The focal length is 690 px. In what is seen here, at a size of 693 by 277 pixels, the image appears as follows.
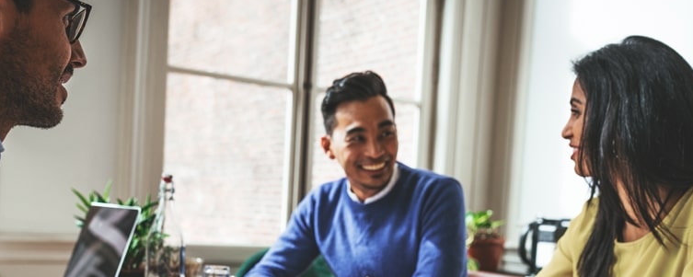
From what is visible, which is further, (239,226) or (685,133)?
(239,226)

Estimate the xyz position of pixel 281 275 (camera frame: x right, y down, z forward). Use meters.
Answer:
(-0.19, 0.40, 2.01)

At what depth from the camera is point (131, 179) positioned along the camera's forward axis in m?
2.53

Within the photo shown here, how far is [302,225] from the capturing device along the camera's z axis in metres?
2.14

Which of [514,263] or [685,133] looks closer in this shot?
[685,133]

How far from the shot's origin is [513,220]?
141 inches

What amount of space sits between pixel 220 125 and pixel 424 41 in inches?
46.4

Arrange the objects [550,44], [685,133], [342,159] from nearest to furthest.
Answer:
[685,133] → [342,159] → [550,44]

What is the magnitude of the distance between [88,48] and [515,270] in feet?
7.32

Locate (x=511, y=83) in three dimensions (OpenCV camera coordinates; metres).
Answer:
(0.85, -0.28, 3.58)

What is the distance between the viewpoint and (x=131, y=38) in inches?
98.6

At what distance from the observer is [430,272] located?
1786 millimetres

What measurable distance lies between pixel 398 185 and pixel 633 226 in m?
0.74

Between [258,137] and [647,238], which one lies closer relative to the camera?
[647,238]

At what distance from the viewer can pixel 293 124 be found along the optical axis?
3.09 m

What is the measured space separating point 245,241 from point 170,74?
80 cm

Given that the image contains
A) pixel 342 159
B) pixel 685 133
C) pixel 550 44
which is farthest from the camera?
pixel 550 44

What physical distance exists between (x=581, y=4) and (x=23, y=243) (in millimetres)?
2619

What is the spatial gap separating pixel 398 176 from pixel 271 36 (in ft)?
4.03

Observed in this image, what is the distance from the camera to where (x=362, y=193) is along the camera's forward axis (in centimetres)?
207

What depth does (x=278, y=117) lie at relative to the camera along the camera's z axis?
3.07m

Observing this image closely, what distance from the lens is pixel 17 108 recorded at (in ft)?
3.01

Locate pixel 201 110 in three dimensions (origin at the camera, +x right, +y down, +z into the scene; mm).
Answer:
(-601, -114, 2834)
